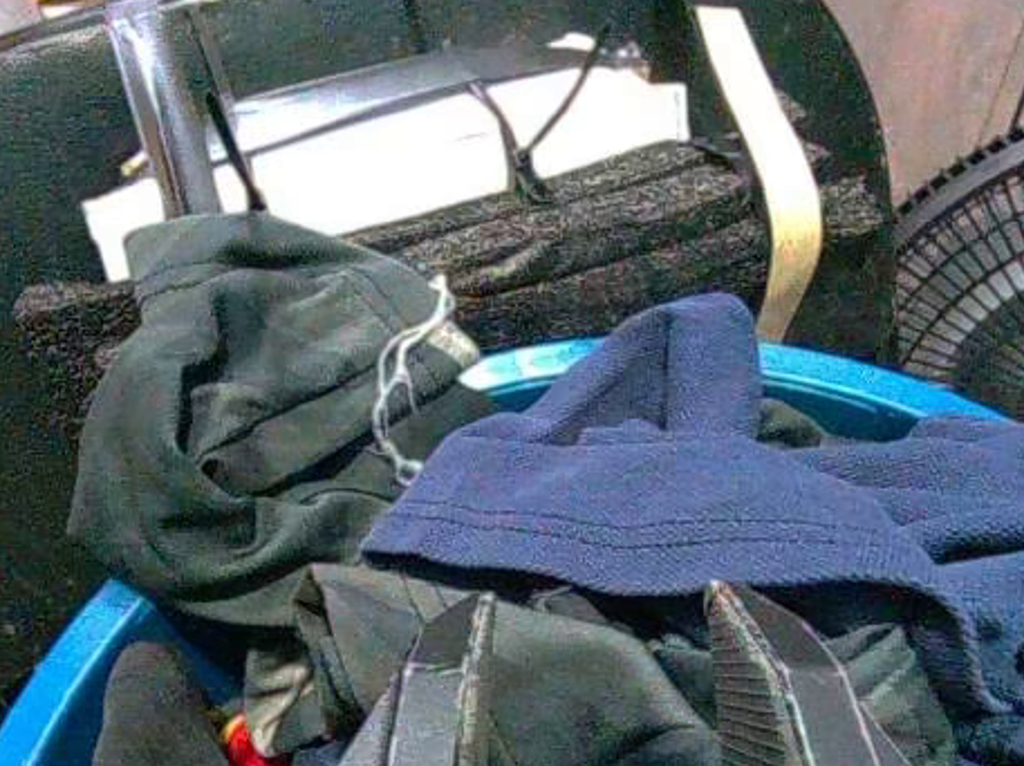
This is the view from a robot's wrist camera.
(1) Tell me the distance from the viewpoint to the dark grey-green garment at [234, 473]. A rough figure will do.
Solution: ~21 centimetres
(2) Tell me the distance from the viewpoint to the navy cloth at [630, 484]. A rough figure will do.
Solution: ~20 centimetres
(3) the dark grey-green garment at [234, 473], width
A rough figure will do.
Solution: ~7 centimetres
